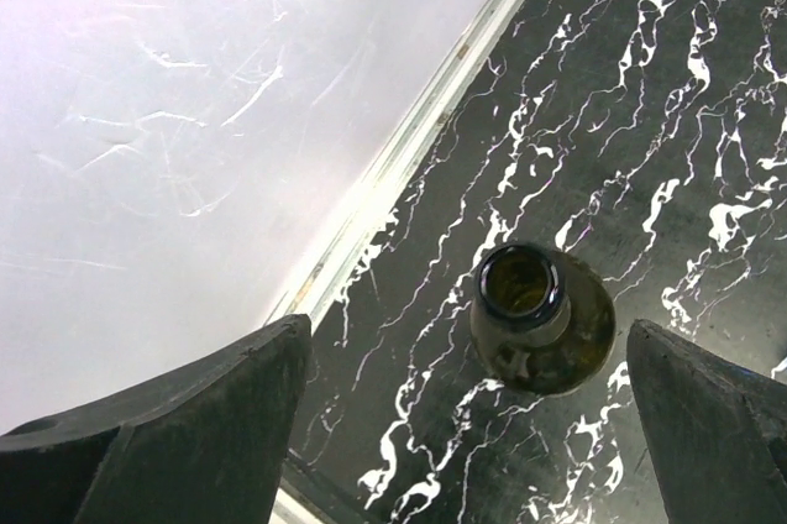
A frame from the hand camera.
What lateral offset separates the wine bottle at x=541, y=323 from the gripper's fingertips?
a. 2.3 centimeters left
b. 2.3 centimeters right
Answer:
b. 2.3 centimeters right
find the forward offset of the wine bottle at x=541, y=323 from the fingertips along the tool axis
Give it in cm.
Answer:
0.9 centimeters
